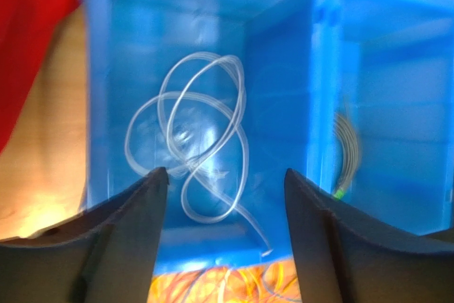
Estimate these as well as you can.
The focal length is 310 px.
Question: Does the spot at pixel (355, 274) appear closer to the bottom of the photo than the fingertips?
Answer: yes

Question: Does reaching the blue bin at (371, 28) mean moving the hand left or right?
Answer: right

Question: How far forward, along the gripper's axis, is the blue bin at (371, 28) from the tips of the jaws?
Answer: 21 centimetres

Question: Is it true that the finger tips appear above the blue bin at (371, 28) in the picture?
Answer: no

